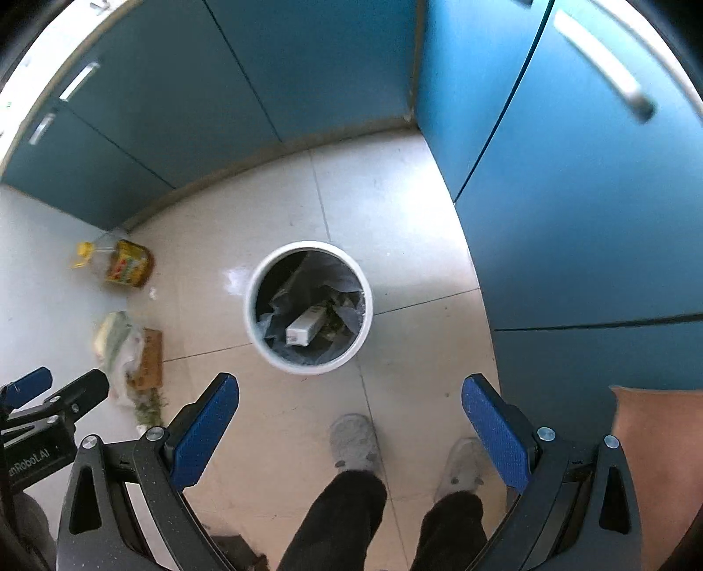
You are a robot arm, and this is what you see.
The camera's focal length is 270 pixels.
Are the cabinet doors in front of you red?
No, the cabinet doors are blue.
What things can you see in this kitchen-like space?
Blue cabinets, a bin, a bottle with a yellow cap, bags, a person's feet, tiled floor
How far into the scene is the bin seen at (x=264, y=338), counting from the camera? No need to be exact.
Looks like 20 inches.
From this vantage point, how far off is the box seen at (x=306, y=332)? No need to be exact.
I'd estimate 22 inches.
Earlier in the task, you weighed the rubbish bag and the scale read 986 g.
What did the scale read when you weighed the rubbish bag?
986 g
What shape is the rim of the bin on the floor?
Round
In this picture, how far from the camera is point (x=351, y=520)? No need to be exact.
Its depth is about 15 inches.
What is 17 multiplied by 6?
102
